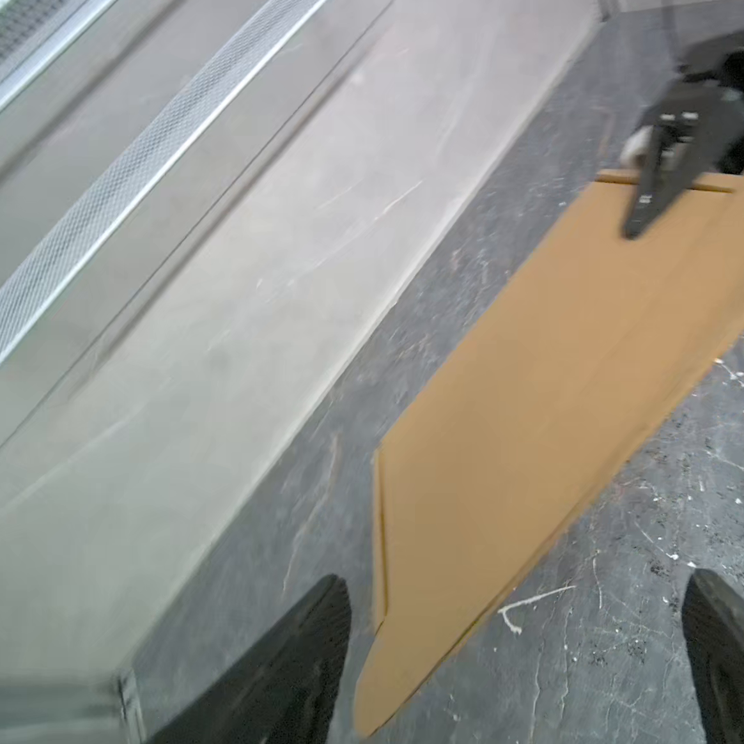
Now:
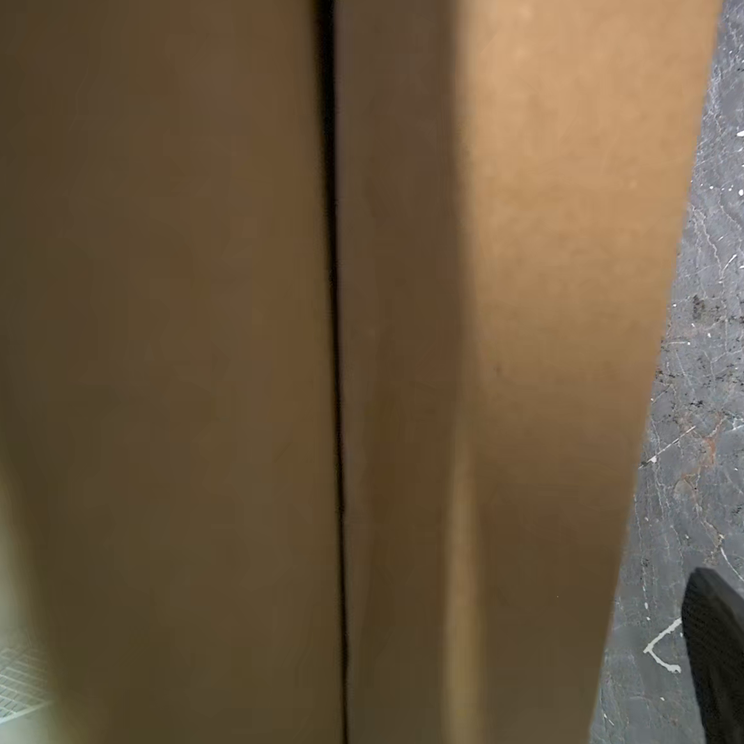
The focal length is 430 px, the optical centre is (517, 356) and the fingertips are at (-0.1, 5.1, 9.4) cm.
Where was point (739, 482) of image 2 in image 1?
[628, 521]
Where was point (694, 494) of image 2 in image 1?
[593, 516]
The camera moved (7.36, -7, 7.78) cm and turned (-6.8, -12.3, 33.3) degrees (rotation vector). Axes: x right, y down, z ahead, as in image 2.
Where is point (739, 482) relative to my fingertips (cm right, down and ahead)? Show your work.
Match in image 1: (628, 521)
Lens distortion: small
Corrected for the turn = (628, 521) rotated by (6.8, 12.3, -33.3) degrees = (790, 361)
Parallax in y = 361 - 482 = -121 px
Pixels from centre = 361 - 356 = 5 px
Depth = (focal length × move down - pixels from centre × move ahead) / parallax = (430 × (-7) - 5 × 7.78) / (-121) = (-3010 - 38.9) / (-121) = -3048.9 / (-121) = 25.2 cm
Right of the camera ≈ 13.1 cm
Down from the camera ≈ 6.9 cm
Offset = (right, down, depth) - fingertips = (13.1, 6.9, 25.2) - (-0.1, 5.1, 9.4) = (13.2, 1.8, 15.8) cm
Would the fingertips close on that exact spot? no
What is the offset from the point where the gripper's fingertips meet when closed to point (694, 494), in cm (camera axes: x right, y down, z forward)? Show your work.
Match in image 1: (593, 516)
Lens distortion: small
Corrected for the turn = (593, 516) rotated by (6.8, 12.3, -33.3) degrees = (752, 376)
Parallax in y = 376 - 494 = -118 px
Pixels from centre = 376 - 356 = 20 px
Depth = (focal length × move down - pixels from centre × move ahead) / parallax = (430 × (-7) - 20 × 7.78) / (-118) = (-3010 - 155.6) / (-118) = -3165.6 / (-118) = 26.8 cm
Right of the camera ≈ 11.1 cm
Down from the camera ≈ 8.1 cm
Offset = (right, down, depth) - fingertips = (11.1, 8.1, 26.8) - (-0.1, 5.1, 9.4) = (11.2, 3.0, 17.4) cm
Would the fingertips close on that exact spot? no
